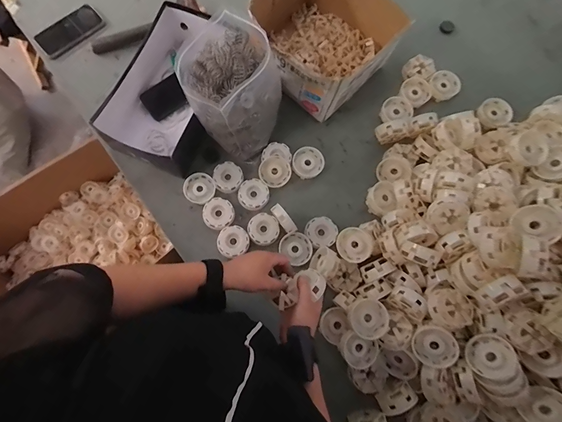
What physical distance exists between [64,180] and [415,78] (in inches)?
45.78

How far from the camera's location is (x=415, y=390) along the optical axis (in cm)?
62.2

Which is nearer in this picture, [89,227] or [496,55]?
[496,55]

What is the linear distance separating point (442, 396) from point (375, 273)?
22.3 cm

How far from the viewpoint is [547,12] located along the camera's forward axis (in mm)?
914

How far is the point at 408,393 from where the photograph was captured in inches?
24.08

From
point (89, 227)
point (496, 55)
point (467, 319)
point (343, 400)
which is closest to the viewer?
point (467, 319)

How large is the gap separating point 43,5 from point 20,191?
0.576 m

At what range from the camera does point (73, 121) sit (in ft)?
4.664

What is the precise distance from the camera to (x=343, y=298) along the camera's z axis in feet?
2.102

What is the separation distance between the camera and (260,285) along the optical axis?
19.43 inches

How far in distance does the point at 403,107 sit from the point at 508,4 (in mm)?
477

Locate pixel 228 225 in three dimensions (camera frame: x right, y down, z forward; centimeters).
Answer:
(-11.6, 3.2, 69.0)

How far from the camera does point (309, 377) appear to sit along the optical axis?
1.440ft

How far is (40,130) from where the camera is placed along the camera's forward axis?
4.595 ft

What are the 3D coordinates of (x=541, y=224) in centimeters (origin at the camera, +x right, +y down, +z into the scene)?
(43.0, 2.2, 59.3)

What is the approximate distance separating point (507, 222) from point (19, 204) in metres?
1.367

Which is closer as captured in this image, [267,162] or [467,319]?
[467,319]

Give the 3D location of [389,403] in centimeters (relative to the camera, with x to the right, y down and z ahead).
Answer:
(19.2, 34.7, 61.0)

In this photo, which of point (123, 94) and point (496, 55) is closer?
point (123, 94)

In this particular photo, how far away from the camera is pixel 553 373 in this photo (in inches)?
22.19

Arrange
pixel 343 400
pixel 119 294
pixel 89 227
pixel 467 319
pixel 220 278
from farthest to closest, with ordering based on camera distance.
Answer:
pixel 89 227
pixel 343 400
pixel 467 319
pixel 220 278
pixel 119 294

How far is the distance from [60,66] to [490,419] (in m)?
1.207
